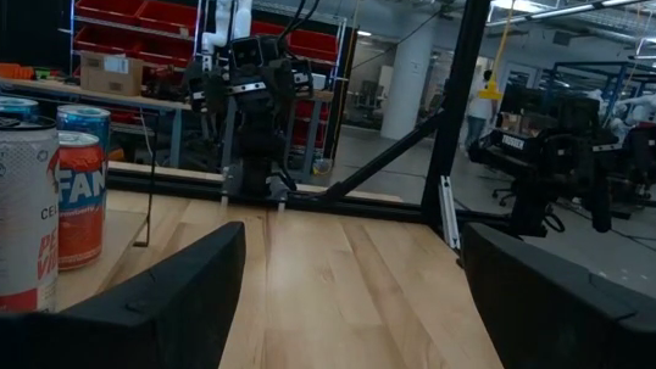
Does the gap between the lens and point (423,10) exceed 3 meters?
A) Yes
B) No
A) Yes
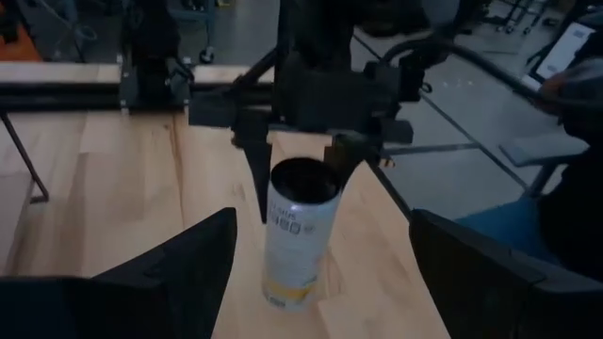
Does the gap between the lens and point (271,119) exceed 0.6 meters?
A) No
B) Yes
A) No
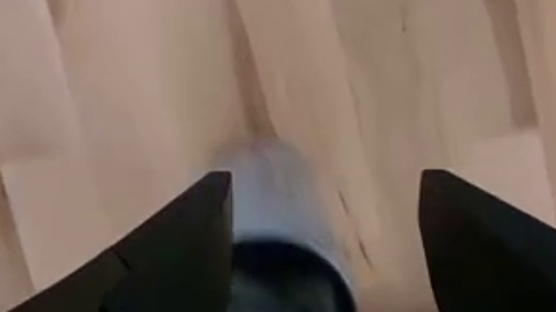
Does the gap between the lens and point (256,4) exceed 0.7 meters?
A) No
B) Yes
A) No
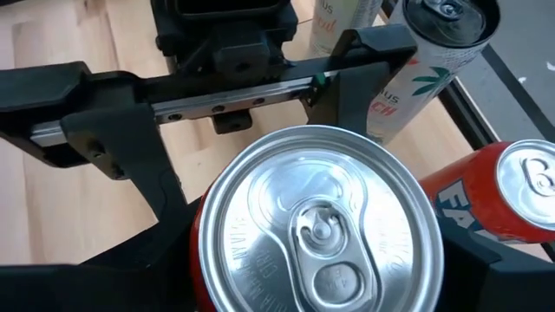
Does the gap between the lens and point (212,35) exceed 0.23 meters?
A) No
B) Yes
A) No
